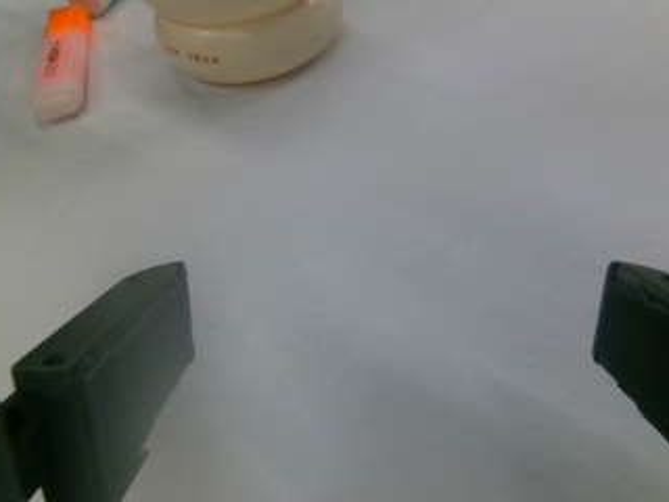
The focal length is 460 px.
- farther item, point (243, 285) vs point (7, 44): point (7, 44)
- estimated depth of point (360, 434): 124 millimeters
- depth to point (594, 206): 159 millimeters
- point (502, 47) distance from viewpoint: 228 millimeters
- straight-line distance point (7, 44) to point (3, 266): 210 millimeters
